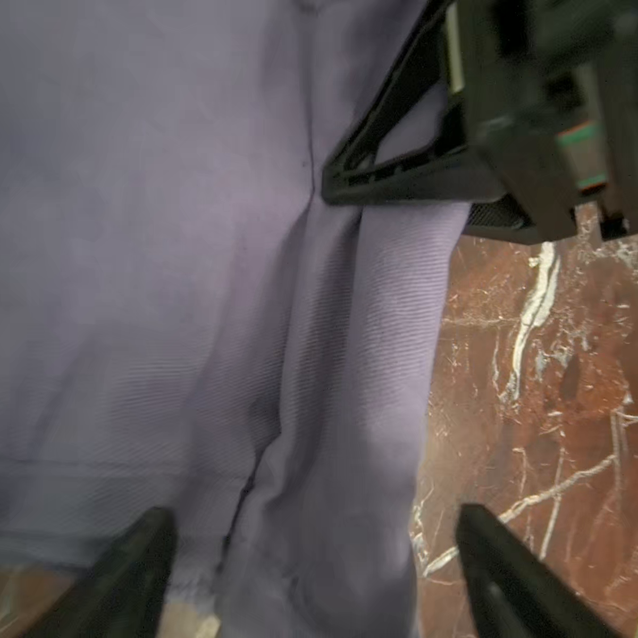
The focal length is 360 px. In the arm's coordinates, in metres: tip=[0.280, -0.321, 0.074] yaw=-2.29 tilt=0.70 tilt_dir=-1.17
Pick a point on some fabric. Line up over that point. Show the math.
Fabric: pixel (108, 328)
Where the gripper would land: (274, 473)
Gap right in the image ≈ -0.060 m
Gap up in the image ≈ 0.050 m
Image right, in the arm's axes = (cos(yaw), sin(yaw)) = (cos(-2.29), sin(-2.29)) = (-0.659, -0.752)
Image up, in the arm's axes = (-sin(yaw), cos(yaw)) = (0.752, -0.659)
Move = gap right · image right + gap up · image up = -0.060 · (-0.659, -0.752) + 0.050 · (0.752, -0.659) = (0.077, 0.012) m
New position = tip + move = (0.280, -0.321) + (0.077, 0.012) = (0.357, -0.309) m
Distance to move = √(0.077² + 0.012²) = 0.078 m
Already lined up (within 0.02 m)? 0.078 ≥ 0.02, so no
